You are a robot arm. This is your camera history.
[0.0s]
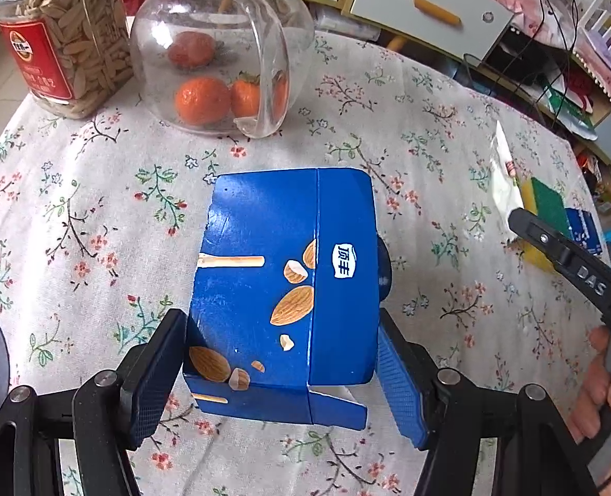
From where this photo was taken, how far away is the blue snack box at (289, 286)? 11.1 cm
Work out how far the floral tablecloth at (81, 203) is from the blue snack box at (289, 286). 16.4 cm
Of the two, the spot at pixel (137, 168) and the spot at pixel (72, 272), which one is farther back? the spot at pixel (137, 168)
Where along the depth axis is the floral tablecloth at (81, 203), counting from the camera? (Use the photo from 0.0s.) 17.5 cm
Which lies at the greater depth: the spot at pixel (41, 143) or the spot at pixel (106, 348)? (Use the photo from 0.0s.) the spot at pixel (41, 143)
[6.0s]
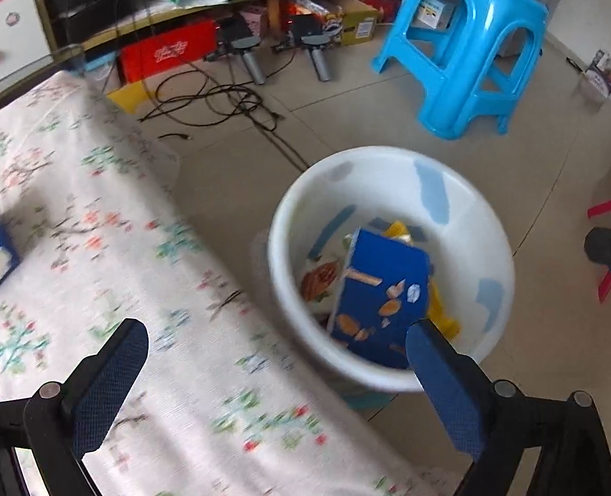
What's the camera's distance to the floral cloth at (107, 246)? 17.5 cm
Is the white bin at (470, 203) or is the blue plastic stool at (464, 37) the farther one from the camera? the blue plastic stool
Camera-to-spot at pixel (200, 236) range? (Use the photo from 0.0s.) 19.0 cm
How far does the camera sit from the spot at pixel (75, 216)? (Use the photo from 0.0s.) 17.1 cm
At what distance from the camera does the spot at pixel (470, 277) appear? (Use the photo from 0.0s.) 23.7 cm
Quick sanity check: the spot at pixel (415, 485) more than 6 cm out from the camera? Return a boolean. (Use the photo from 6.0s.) true
